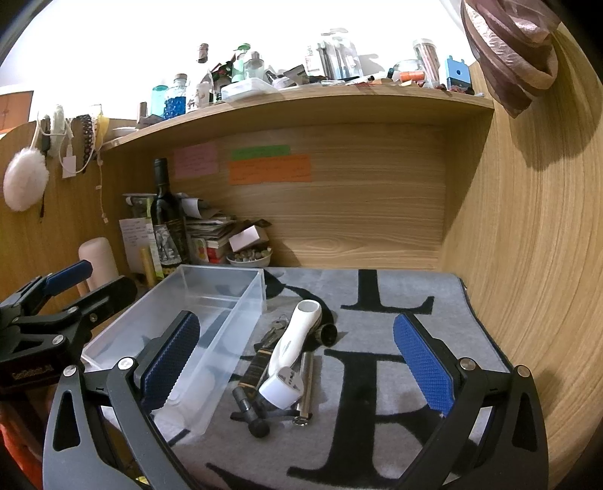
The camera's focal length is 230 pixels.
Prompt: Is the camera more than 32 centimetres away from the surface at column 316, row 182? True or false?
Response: True.

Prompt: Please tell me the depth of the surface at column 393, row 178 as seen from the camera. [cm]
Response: 46.6 centimetres.

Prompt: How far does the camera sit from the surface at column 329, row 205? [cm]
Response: 52.2 centimetres.

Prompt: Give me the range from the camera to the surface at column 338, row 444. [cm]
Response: 15.7 centimetres.

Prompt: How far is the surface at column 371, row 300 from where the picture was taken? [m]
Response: 0.394 metres.

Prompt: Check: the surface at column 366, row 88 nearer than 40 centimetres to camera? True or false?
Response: True.

